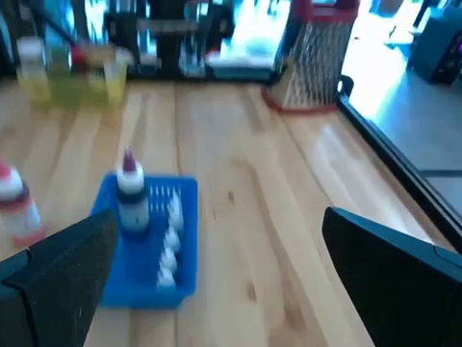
With the blue basket @ (130, 289) as the goal, is the required motion of the red-tipped white-capped bottle @ (12, 200) to the left or to the right in the image? Format: JSON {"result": "right"}
Does the red cap @ (2, 170) appear to the right of the jaws? Format: JSON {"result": false}
Assuming the red cap @ (2, 170) stays put, should the blue basket @ (130, 289) be carried down or up in the picture to reach it? Format: JSON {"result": "up"}
The blue basket @ (130, 289) is the goal: which vertical direction on screen gets the red-tipped white-capped bottle @ (12, 200) there? Format: JSON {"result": "down"}
Would the fingertips overshoot the level of the red cap @ (2, 170) were the gripper moved 48 cm forward along its axis? Format: JSON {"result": true}
